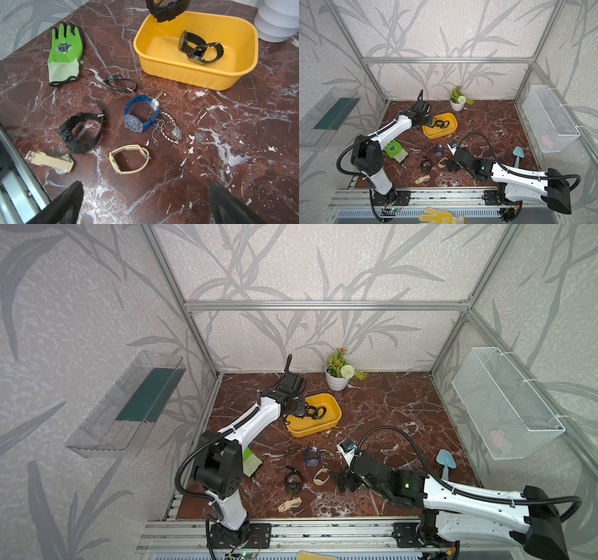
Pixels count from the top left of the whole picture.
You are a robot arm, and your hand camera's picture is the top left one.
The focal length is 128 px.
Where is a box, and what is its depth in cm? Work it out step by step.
Position in the image: (193, 74)
Opposite edges: (138, 29), (257, 59)
Apparent size = √((257 - 138)² + (59 - 29)²) = 123 px
True size ≈ 24.8 cm
Distance = focal length × true size / apparent size = 128 × 24.8 / 123 = 25.8 cm
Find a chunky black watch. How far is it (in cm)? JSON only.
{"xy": [165, 10], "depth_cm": 21.0}
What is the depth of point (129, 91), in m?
0.300
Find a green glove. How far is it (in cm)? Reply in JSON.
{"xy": [66, 52], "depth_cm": 37.2}
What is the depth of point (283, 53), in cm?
31.8
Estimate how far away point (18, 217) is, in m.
0.219
